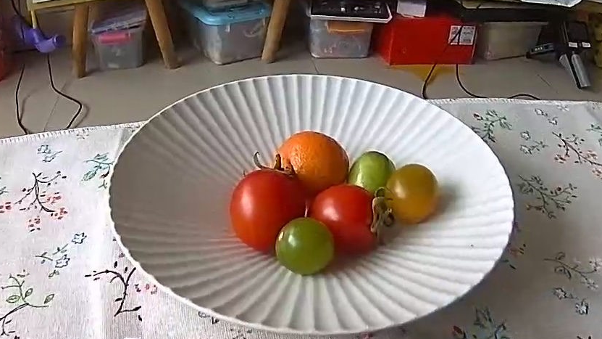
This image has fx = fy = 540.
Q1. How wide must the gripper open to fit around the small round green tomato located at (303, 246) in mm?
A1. 27

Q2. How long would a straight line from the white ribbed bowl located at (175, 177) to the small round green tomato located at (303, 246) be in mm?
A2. 89

